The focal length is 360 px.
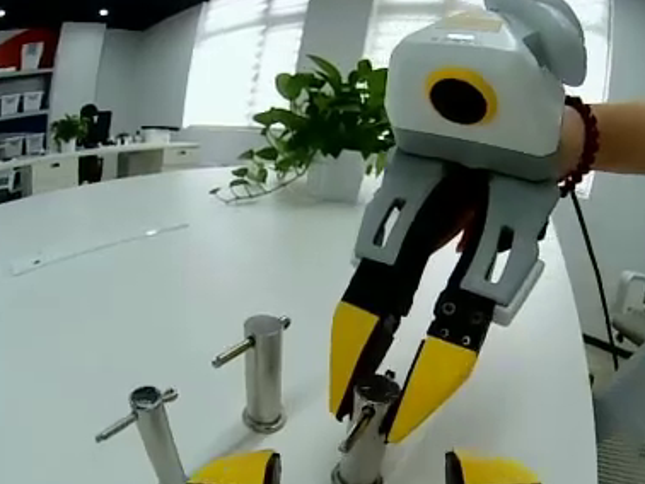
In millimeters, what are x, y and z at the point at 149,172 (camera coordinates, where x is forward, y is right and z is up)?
(3092, -1629, 693)

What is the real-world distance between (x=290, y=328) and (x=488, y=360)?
0.169 metres

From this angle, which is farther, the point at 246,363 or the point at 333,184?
the point at 333,184

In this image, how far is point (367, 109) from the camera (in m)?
0.769

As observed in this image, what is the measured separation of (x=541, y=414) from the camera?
0.200 m

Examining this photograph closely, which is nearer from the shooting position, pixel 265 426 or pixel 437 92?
pixel 437 92

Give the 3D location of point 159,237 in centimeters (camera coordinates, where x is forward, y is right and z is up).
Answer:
(48.1, -23.3, 1.2)

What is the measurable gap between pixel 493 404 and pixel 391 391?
13.7cm

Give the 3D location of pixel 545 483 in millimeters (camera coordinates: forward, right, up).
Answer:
(141, 126, -134)

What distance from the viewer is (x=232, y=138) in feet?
11.221

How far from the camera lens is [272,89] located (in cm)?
313.7

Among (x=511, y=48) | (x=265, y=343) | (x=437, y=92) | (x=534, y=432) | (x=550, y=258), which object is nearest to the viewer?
(x=511, y=48)

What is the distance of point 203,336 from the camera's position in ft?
0.861

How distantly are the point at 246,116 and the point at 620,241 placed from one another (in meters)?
3.295

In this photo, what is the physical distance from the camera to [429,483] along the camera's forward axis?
5.86 inches

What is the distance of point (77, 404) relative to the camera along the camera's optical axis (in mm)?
169

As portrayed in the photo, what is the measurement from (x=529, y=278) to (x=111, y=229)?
22.17 inches

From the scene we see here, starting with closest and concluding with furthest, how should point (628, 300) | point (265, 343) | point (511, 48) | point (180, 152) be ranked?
point (511, 48)
point (265, 343)
point (628, 300)
point (180, 152)

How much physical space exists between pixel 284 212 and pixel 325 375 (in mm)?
486

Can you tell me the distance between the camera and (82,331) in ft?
0.795

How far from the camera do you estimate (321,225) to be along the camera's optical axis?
0.620m

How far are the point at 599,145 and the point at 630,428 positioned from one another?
0.204 m

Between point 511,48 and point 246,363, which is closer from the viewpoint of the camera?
point 511,48
